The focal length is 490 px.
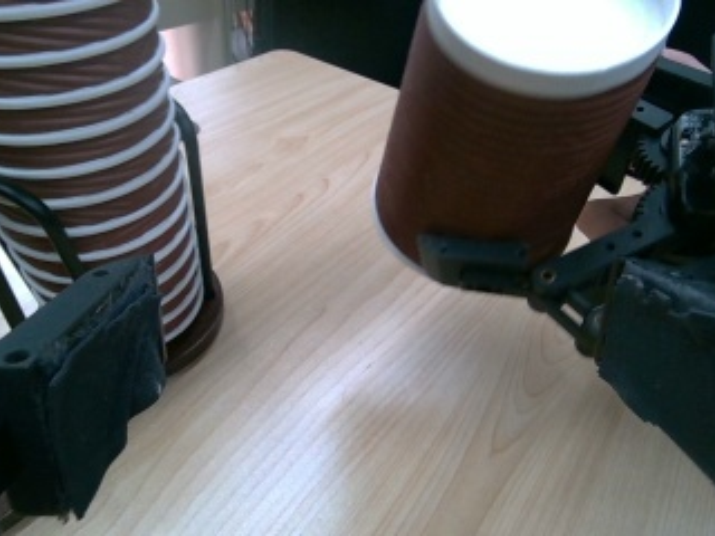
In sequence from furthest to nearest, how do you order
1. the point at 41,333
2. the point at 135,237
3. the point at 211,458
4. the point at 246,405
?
the point at 246,405 → the point at 211,458 → the point at 135,237 → the point at 41,333

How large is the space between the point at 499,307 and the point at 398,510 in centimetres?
15.7

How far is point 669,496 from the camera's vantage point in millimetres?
247

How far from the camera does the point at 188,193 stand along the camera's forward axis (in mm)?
243

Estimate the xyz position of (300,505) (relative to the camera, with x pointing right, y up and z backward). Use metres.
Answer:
(-0.027, -0.111, -0.223)

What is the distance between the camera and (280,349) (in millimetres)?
287

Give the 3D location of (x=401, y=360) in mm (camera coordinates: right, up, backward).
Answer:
(25, -55, -291)

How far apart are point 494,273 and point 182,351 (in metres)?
0.177

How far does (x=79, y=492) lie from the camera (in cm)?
6.7

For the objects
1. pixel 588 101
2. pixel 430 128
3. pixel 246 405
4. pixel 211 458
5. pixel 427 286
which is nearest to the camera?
pixel 588 101

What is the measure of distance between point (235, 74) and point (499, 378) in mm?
473

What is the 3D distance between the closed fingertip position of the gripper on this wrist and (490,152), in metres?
0.063

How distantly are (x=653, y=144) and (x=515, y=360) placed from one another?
0.152 meters

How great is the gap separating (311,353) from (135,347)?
0.209 meters

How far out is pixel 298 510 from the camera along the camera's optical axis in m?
0.222

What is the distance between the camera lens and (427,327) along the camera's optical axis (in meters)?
0.313

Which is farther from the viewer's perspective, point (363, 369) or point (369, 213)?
point (369, 213)

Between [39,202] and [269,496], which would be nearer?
[39,202]

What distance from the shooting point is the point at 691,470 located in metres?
0.259

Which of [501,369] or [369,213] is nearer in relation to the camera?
[501,369]

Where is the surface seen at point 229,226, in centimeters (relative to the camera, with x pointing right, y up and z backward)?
(-9.8, 3.1, -36.5)

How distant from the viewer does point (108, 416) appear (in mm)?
75

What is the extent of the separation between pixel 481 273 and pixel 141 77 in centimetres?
14.4

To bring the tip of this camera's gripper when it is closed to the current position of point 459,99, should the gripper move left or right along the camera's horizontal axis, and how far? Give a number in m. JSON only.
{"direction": "right", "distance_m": 0.026}

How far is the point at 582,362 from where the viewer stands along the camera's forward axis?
30.5cm

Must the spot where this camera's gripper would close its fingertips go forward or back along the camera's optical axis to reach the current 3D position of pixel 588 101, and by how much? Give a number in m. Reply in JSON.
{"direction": "forward", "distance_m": 0.020}

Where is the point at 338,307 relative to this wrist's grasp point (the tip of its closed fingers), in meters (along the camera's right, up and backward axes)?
(-0.016, -0.024, -0.206)
